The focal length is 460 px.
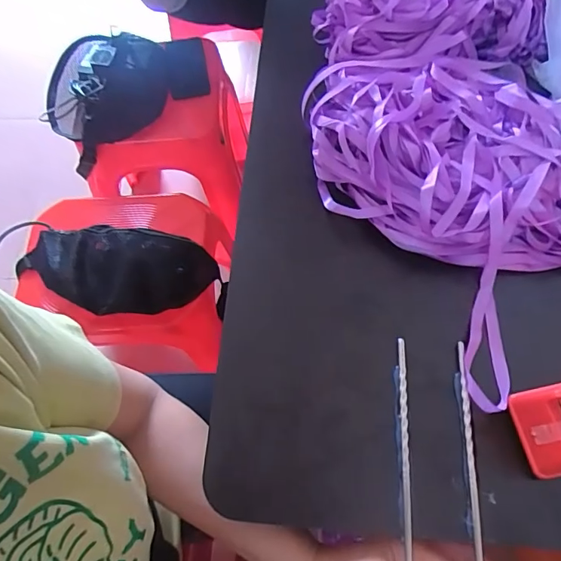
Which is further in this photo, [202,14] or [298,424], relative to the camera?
[202,14]

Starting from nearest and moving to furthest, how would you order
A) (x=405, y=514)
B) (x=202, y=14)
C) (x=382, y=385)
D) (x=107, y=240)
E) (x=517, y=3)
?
(x=405, y=514)
(x=382, y=385)
(x=517, y=3)
(x=107, y=240)
(x=202, y=14)

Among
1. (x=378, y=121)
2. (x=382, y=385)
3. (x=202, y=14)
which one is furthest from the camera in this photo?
(x=202, y=14)

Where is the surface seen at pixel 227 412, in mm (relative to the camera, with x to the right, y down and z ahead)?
(-43, 106, 366)

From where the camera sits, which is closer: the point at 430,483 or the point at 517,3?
the point at 430,483

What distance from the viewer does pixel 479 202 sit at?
388 millimetres

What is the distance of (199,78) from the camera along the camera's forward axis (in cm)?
97.0

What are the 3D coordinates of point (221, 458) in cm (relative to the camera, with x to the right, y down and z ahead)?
(-4.5, 13.5, 34.5)

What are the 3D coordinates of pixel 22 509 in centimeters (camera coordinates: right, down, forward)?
(-13.5, 12.0, 23.9)

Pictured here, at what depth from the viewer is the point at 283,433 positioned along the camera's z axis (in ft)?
1.17

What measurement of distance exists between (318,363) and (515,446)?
16.2cm

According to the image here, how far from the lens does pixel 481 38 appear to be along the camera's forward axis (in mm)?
518

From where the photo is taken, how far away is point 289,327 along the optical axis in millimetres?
405

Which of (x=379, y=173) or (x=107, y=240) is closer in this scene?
(x=379, y=173)

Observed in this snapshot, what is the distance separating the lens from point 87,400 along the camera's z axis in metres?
0.32

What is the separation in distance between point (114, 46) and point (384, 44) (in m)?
0.66

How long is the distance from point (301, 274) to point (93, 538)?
259 millimetres

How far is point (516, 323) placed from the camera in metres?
0.47

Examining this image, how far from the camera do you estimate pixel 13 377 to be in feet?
0.81

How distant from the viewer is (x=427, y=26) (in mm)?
507

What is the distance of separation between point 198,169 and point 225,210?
0.10 m

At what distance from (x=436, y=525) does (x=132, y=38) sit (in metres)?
1.02

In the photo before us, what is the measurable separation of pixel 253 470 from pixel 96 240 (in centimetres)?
48.7
